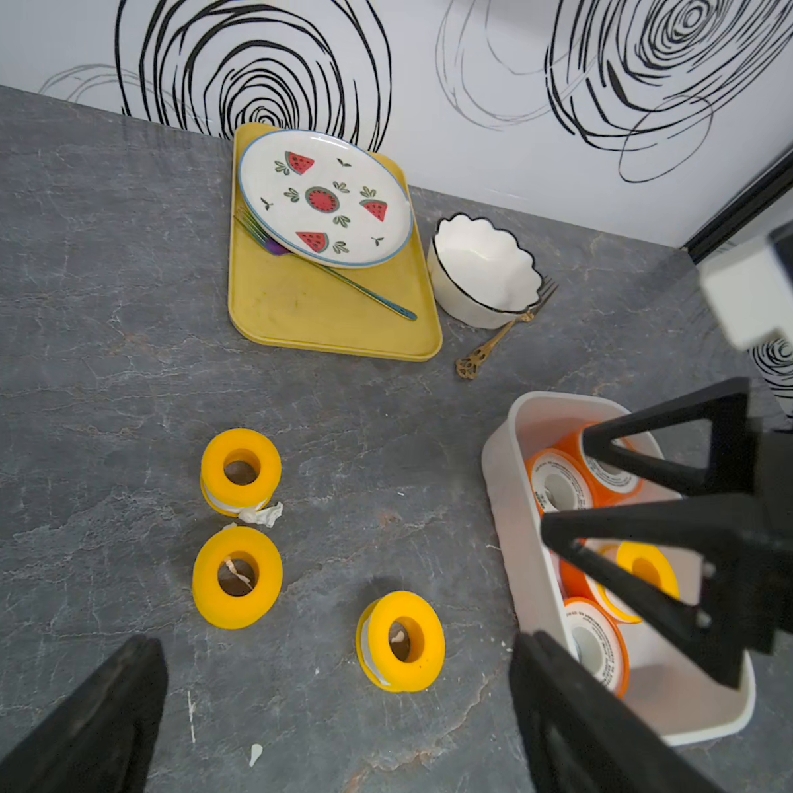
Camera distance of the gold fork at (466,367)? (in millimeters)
471 millimeters.

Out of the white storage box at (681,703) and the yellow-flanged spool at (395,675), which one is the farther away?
The white storage box.

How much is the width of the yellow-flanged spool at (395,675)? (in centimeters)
6.3 centimeters.

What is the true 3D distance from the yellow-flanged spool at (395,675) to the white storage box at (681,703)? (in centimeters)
23.7 centimeters.

